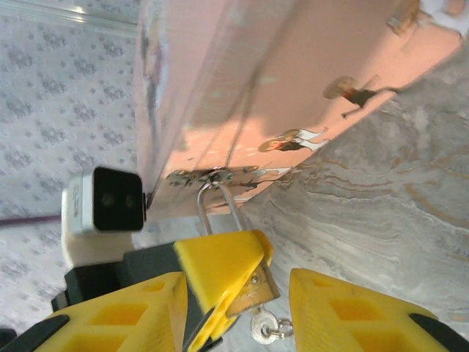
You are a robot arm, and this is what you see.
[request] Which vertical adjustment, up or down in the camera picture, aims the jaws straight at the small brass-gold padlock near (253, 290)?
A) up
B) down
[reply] B
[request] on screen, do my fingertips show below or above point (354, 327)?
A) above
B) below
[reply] A
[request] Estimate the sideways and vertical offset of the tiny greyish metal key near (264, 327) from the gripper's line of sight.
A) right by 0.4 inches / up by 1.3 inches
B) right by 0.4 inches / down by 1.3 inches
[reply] B
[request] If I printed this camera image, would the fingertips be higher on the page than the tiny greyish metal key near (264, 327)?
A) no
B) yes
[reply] B
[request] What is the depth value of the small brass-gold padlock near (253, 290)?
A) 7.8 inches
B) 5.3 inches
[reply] B
